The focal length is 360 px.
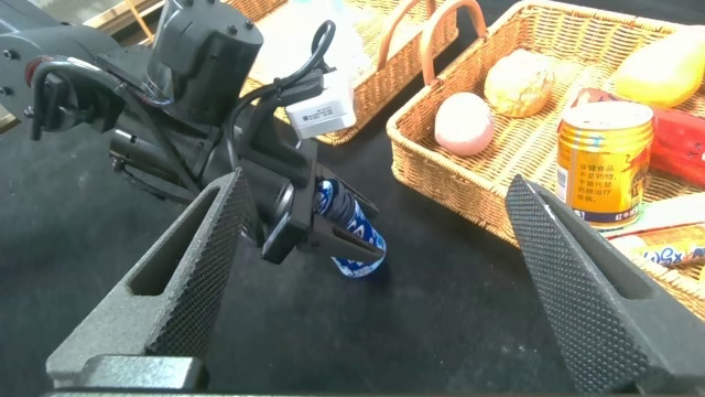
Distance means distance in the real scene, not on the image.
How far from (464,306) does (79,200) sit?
1.724 feet

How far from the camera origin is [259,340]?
1.102ft

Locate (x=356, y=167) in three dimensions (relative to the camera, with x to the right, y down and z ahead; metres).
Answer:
(0.008, -0.043, 0.444)

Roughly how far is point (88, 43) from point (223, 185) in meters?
0.204

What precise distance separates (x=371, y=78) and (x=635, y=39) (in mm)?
308

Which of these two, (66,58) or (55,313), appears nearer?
(66,58)

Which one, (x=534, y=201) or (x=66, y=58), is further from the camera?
(x=66, y=58)

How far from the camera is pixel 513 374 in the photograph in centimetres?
28.0

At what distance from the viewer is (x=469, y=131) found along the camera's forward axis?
38.4cm

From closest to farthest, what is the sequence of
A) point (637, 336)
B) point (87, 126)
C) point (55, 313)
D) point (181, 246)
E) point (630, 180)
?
point (637, 336) < point (181, 246) < point (630, 180) < point (55, 313) < point (87, 126)

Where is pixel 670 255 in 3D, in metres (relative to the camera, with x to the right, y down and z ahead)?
(0.254, 0.042, 0.281)

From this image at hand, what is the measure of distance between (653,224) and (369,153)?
0.290m

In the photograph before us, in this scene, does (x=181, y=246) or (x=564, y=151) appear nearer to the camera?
(x=181, y=246)

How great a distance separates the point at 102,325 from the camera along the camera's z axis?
0.072 m

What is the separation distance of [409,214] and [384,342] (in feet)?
0.448

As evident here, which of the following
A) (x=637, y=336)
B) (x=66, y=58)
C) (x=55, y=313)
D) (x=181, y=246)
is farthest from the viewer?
(x=55, y=313)

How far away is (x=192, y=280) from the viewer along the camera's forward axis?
85mm

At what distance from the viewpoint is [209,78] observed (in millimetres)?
210

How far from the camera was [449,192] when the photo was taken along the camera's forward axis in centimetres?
36.0

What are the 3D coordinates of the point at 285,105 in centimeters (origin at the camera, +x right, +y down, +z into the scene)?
(-4.0, -6.1, 22.7)

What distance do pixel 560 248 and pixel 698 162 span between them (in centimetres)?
33.9

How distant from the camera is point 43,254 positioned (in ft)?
1.483

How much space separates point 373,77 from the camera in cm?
45.4
